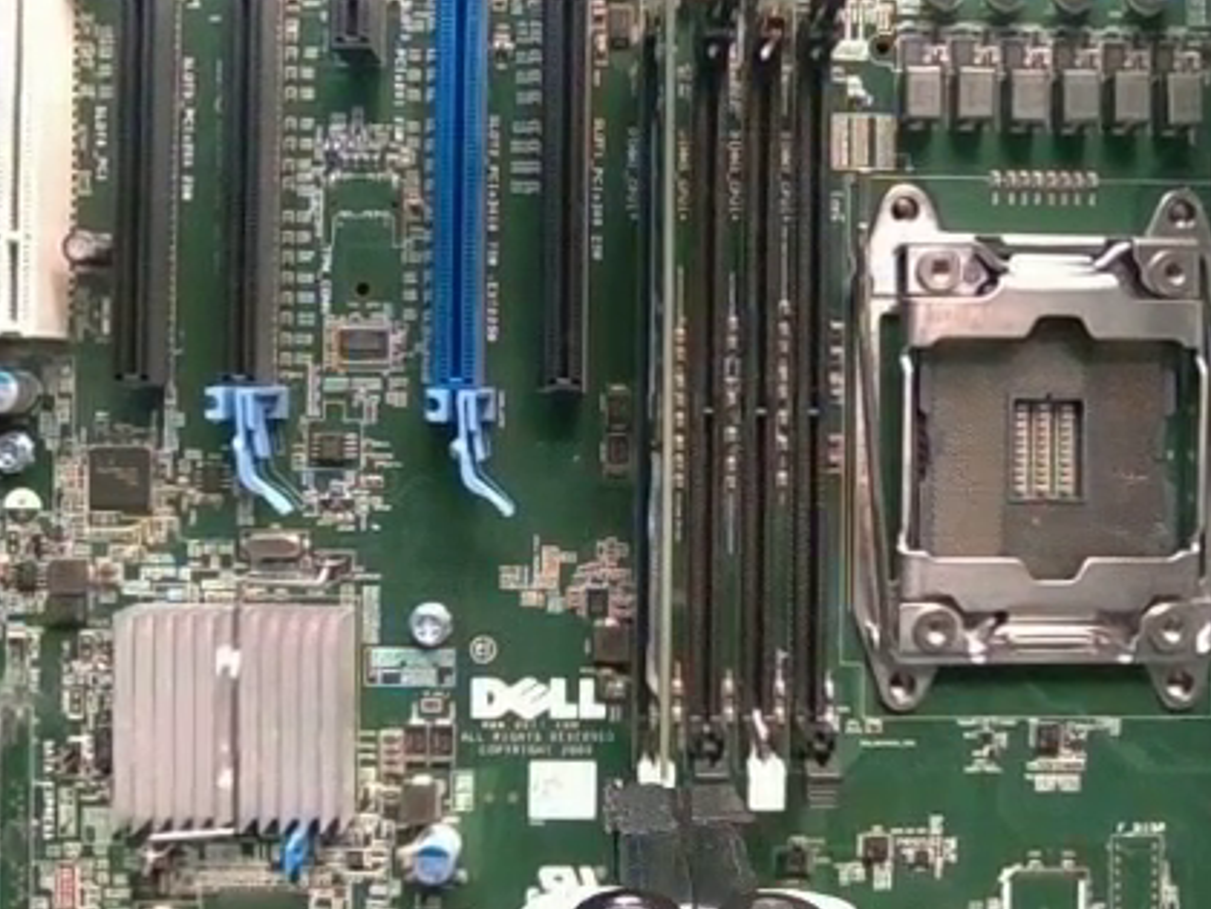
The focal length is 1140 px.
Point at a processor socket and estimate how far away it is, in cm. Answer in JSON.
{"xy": [1045, 437], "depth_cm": 22.5}
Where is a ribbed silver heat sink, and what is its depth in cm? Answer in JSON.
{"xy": [229, 714], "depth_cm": 21.5}
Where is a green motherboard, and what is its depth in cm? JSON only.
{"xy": [370, 549], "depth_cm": 22.4}
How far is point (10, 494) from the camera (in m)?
0.223
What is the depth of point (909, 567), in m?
0.221
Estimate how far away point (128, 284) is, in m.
0.214
